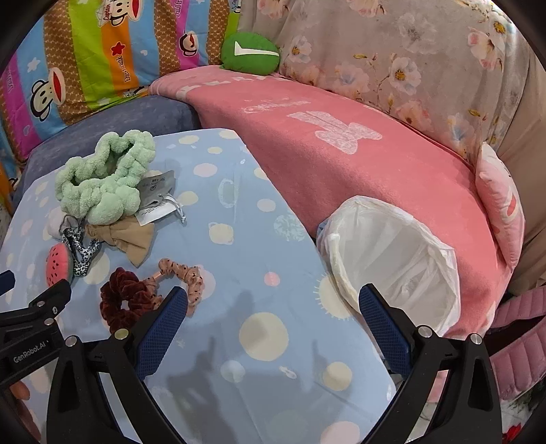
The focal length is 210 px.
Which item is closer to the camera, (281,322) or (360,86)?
(281,322)

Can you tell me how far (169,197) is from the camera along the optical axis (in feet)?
0.910

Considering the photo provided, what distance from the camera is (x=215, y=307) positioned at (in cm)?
21.5

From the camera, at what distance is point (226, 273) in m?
0.245

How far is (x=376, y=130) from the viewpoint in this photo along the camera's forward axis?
1.934 ft

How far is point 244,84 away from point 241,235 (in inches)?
29.35

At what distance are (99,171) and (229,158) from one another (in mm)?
259

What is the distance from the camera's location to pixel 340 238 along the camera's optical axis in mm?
297

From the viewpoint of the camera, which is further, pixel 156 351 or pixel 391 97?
pixel 391 97

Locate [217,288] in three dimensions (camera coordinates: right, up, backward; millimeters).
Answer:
(-65, -67, -230)

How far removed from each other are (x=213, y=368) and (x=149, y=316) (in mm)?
137

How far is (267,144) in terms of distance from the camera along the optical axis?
494 mm

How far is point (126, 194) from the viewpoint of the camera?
0.710ft

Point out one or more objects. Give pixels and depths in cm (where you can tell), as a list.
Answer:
- green cushion [249,51]: 88.6 cm
- white-lined bin [392,260]: 39.6 cm
- pink scrunchie [184,273]: 22.2 cm
- grey-white tag [154,193]: 28.0 cm
- pink pillow [502,205]
- pink quilted jacket [522,342]

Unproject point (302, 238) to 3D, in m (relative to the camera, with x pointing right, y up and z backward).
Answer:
(0.040, -0.012, -0.300)

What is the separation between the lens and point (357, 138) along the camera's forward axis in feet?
1.634

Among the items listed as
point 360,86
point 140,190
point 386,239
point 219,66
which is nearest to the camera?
point 140,190

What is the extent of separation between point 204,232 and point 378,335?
9.77 inches
